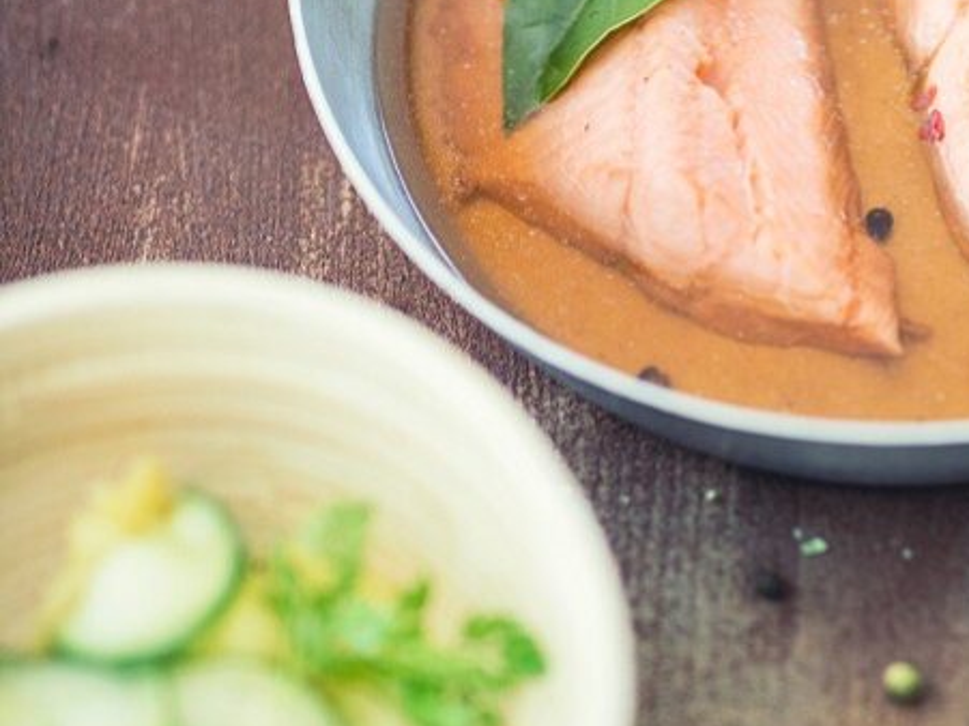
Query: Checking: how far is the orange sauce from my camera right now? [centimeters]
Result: 45.8
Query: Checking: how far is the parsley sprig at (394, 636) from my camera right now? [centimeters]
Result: 39.9
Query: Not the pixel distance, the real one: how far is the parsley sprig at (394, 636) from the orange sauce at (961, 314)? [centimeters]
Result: 10.5
